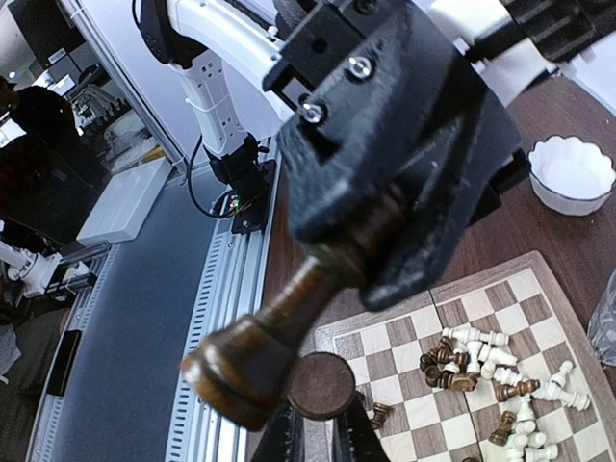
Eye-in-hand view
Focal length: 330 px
Prompt: Which of the spot at (358, 429) and the spot at (296, 252) is the camera farther from?
Response: the spot at (296, 252)

Prompt: distance from camera to the spot at (562, 212)? Give it in cm.
Response: 35.3 cm

Prompt: Would you say the spot at (309, 141) is behind the spot at (203, 449), depth-wise, from the camera's view? Write 1 for yes and 0 for no.
Response: 0

Prompt: What's the depth to the spot at (411, 314)? Give it in cm.
Response: 34.1 cm

Prompt: Find the distance between the spot at (546, 356) and the camera. Give it in cm.
Response: 24.7 cm

Prompt: In the actual world, the spot at (546, 356) is how far from the spot at (562, 212)? Give it in cm.
Response: 21.2 cm

